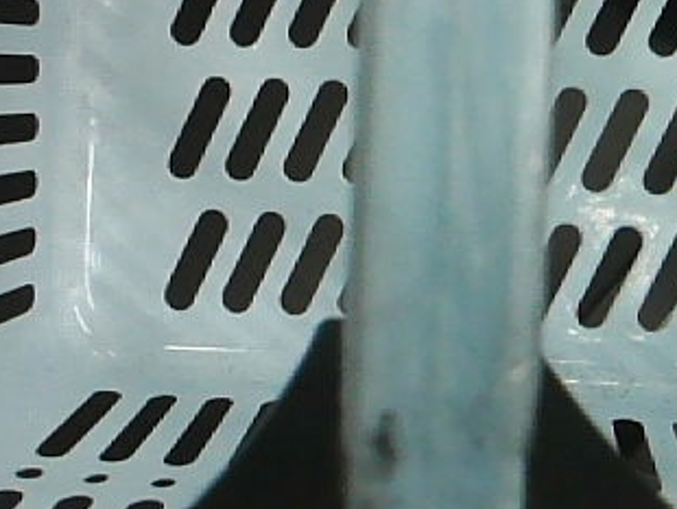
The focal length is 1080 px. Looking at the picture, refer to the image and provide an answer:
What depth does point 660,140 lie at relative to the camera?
1.015 ft

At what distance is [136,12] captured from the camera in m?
0.329

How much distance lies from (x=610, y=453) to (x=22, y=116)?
0.863 feet

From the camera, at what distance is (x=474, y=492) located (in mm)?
72

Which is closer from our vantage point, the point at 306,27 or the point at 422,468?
the point at 422,468

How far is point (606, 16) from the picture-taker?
305 mm

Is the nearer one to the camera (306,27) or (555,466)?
(555,466)

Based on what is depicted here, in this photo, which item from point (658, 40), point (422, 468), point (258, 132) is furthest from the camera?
point (258, 132)

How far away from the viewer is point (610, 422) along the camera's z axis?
0.303 m

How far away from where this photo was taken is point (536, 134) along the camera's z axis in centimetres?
7.9

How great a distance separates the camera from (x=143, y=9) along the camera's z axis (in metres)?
0.329

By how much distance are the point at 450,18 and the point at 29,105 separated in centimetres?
26.1

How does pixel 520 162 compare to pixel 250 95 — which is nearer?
pixel 520 162

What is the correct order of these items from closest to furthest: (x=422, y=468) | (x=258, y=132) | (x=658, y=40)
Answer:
1. (x=422, y=468)
2. (x=658, y=40)
3. (x=258, y=132)

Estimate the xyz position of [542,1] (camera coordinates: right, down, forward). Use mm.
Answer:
(15, -19, 78)

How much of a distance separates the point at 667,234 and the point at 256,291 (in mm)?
125

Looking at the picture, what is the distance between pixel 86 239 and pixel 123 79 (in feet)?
0.166

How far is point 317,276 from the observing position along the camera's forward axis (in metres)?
0.334

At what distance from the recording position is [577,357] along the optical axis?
321 mm

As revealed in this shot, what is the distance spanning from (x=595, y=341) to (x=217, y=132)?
0.428ft

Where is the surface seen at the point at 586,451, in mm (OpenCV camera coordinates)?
(20, 16, 88)

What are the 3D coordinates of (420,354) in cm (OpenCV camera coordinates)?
(0.5, 0.6, 7.1)

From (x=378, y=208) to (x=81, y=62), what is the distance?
10.61 inches
